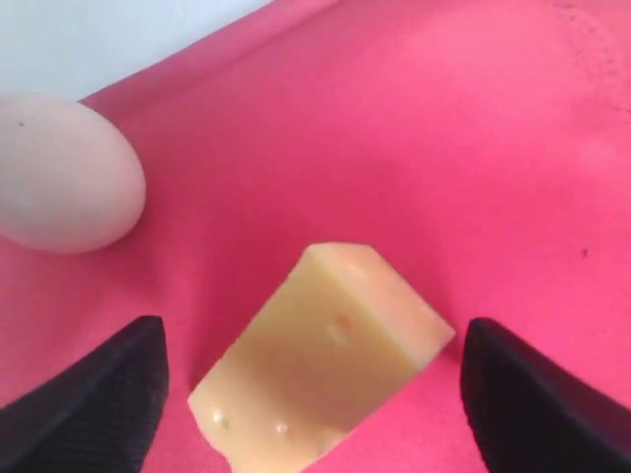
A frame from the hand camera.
which direction should the robot hand go, and how much, to face the brown egg at (71, 171) straight on
Report lengths in centimetres. Round it. Format: JSON Count right and down as positive.
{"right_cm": -6, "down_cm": -4}

If I'm looking through this camera, how far away is the brown egg at (71, 171)? Report lengths in centimetres. Round it. Format: JSON
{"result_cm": 12}

